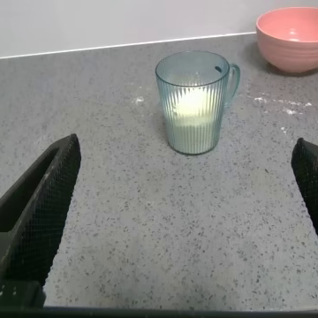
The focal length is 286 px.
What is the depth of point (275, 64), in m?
0.48
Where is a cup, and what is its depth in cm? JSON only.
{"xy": [192, 101], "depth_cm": 30.9}
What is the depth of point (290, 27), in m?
0.51
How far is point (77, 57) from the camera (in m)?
0.61
